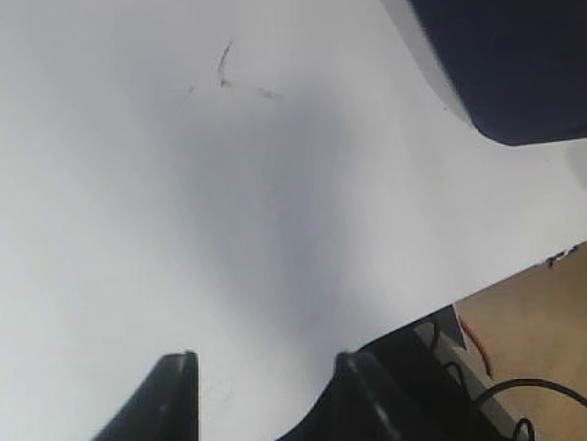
Q1. does pixel x=256, y=102 sit further than 20 cm away from the lens
Format: JSON
A1. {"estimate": true}

Q2. Say the depth of pixel x=10, y=116. Use centimetres. Format: JSON
A2. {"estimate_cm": 28}

Q3. Pixel x=10, y=116 is how far from pixel x=513, y=182, in centimetres? Format: JSON
A3. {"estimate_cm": 25}

Q4. Which is farther from the spot the photo was taken from, pixel x=513, y=182 or pixel x=411, y=367? Format: JSON
A4. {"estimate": "pixel x=411, y=367"}

Q5. Does the camera see pixel x=430, y=174 from a shorter distance than pixel x=15, y=255? Format: JSON
A5. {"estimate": false}

Q6. Does pixel x=258, y=54 fall at a range of less than 55 cm from the camera? Format: JSON
A6. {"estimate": true}

